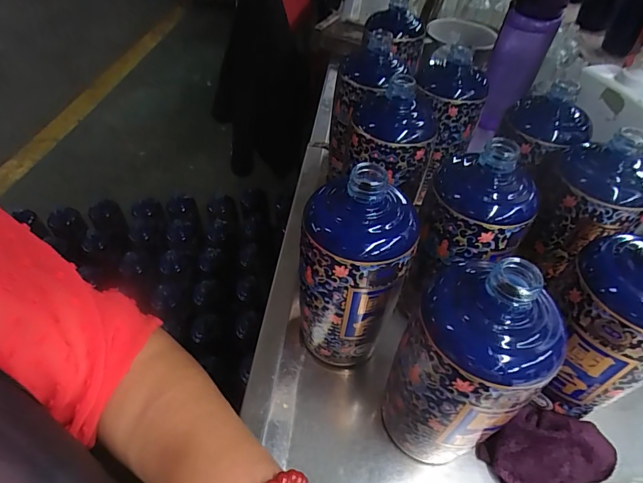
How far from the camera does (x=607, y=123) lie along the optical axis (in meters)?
0.431

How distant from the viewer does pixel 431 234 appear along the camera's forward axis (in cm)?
32.6

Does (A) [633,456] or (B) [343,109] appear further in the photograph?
(B) [343,109]

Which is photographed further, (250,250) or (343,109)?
(250,250)

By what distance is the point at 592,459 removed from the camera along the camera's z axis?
0.306 meters

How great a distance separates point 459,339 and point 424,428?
0.263 feet

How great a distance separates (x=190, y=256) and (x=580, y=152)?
0.922m

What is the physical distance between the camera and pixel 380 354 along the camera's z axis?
378 mm

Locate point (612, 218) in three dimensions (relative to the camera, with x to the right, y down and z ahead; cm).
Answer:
(23.3, -1.8, 32.4)

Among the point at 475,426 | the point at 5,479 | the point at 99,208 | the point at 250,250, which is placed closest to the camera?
the point at 5,479

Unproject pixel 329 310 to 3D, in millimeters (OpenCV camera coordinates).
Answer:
(6, 52, 303)

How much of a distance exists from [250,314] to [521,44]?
2.343ft

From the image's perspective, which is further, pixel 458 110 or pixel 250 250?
pixel 250 250

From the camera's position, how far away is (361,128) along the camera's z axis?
374 millimetres

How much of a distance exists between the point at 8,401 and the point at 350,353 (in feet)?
0.760

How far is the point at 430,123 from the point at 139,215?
0.983 meters

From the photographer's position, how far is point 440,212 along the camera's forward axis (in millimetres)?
310

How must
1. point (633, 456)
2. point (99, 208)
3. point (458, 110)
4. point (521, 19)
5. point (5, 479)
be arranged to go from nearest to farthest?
1. point (5, 479)
2. point (633, 456)
3. point (458, 110)
4. point (521, 19)
5. point (99, 208)

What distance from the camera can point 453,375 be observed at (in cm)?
21.9

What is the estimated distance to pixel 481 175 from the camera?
0.304 metres

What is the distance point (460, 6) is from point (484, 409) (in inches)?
38.72

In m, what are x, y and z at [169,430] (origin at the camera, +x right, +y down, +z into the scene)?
(-0.093, 0.115, 0.248)

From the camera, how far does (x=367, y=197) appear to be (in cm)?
26.1
